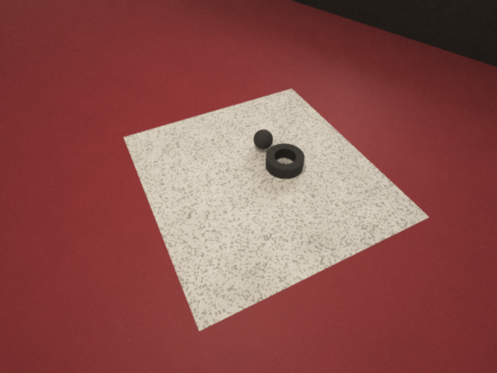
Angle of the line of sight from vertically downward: 42 degrees
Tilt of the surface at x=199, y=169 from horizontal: 0 degrees
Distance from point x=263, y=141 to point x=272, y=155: 1 inch
